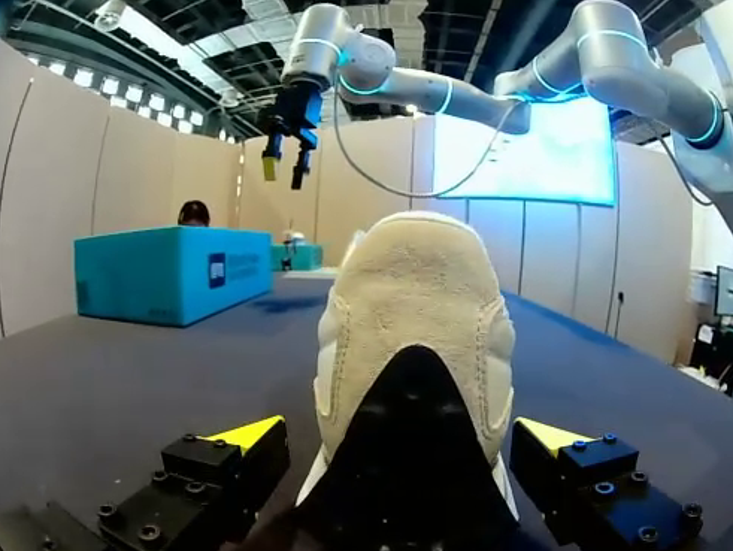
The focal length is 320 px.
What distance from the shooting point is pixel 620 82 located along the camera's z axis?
0.269 meters

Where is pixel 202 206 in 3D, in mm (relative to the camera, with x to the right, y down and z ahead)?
(-949, -407, 1618)

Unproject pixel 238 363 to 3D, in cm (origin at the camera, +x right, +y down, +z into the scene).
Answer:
(-12.6, 8.2, 28.1)

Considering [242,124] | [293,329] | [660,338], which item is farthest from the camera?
[242,124]

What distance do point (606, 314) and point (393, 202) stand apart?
6.101ft

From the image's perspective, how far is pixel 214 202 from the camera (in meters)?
2.512

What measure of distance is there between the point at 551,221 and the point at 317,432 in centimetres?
225.9

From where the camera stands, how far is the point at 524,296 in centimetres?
203.5

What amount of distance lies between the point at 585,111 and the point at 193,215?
7.312 feet

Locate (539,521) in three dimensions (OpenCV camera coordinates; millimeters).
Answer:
(72, 106, 90)

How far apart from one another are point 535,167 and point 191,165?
251.9cm

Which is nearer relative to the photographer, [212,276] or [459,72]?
[212,276]

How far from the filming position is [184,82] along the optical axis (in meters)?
4.249

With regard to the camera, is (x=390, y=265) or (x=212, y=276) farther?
(x=212, y=276)

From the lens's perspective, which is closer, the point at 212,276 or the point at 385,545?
the point at 385,545

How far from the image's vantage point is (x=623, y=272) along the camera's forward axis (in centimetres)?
182.5

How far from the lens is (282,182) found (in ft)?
8.403

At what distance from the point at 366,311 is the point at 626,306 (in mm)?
2658

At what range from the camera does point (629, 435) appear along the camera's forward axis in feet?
0.448

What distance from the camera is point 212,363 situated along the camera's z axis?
0.274 m

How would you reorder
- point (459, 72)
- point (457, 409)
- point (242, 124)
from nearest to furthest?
point (457, 409) → point (459, 72) → point (242, 124)

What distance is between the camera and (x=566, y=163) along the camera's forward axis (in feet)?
4.416

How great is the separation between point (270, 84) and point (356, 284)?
19.178 ft
